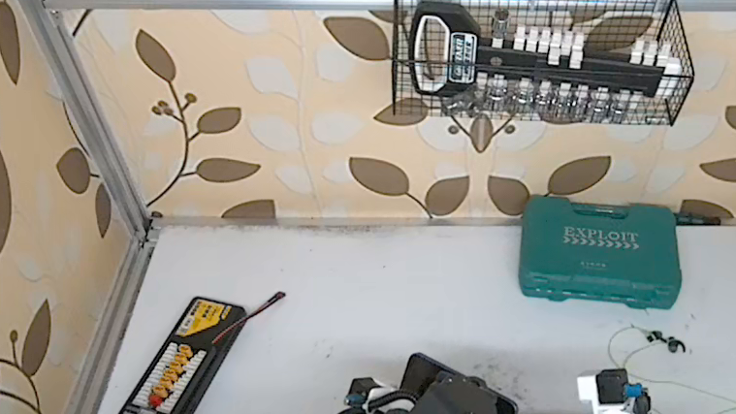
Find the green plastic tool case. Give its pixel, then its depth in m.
(631, 256), 1.127 m
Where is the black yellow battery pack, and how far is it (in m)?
(160, 409), 0.957 m
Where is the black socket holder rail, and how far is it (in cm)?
(521, 67), 84.8 cm
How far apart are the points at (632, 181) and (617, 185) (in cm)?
2.7
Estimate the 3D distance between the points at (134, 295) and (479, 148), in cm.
60.5
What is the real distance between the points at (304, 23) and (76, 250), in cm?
48.8
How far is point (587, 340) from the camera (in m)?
1.090
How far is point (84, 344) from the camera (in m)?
1.126
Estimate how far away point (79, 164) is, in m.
1.124
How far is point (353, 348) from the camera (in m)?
1.067
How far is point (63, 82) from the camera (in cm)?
102.7
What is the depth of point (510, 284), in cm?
114.9
